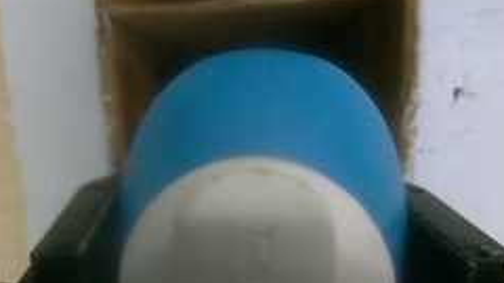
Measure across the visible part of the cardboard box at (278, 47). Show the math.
Physical size ≈ 9.8 cm
Endpoints: (101, 54), (413, 43)
Size in pixels = √((413 − 101)² + (54 − 43)²) = 312 px
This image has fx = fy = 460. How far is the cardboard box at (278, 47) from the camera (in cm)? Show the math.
Depth = focal length × physical size ÷ size in pixels = 460 × 9.8 ÷ 312 = 14.4 cm
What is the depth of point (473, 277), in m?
0.07
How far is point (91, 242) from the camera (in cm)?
7.6
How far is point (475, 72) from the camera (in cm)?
28.8
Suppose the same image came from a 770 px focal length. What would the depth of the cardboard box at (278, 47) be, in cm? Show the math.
Depth = focal length × physical size ÷ size in pixels = 770 × 9.8 ÷ 312 = 24.2 cm
